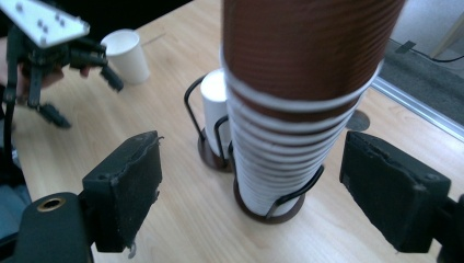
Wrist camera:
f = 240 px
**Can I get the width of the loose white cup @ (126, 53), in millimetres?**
My estimate is 63mm.

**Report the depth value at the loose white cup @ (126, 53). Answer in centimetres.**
It's 45.7cm away.

